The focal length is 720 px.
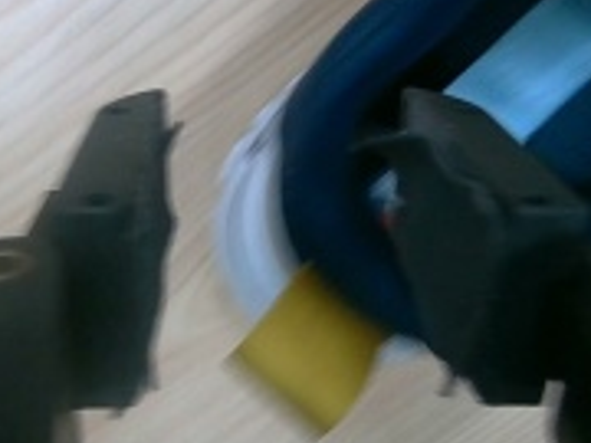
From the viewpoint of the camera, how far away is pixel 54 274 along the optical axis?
0.242 ft

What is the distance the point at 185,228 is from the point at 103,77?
5.4cm

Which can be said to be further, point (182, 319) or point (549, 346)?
point (182, 319)

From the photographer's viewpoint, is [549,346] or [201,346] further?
[201,346]

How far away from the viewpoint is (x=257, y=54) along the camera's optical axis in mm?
215

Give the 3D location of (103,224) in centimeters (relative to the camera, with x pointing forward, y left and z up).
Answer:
(7.9, 2.2, 0.0)

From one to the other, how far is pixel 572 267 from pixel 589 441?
0.018 meters

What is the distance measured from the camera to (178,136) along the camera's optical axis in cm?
22.0

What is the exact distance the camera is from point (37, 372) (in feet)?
0.200

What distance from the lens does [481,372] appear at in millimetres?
88

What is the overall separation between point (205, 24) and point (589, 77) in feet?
0.362

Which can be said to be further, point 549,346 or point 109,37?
point 109,37

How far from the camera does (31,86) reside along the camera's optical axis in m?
0.220

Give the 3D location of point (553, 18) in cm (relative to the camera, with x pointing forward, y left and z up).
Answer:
(16.2, -5.8, 4.6)

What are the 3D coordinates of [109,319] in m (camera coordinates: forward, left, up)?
(0.083, 0.022, -0.011)

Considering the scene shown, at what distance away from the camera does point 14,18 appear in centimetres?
21.7

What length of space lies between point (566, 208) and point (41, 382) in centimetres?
5.8

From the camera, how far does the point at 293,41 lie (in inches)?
8.44

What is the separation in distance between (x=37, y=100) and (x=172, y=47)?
0.047 meters

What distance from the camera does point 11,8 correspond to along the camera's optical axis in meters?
0.217
